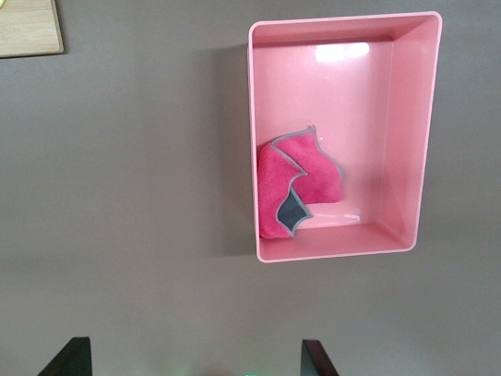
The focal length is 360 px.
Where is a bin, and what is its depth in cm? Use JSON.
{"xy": [369, 96], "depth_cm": 55.9}
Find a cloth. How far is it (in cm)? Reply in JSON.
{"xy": [300, 185], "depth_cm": 57.3}
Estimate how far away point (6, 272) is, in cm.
62.3
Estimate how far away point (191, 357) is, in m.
0.70
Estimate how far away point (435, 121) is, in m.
0.58
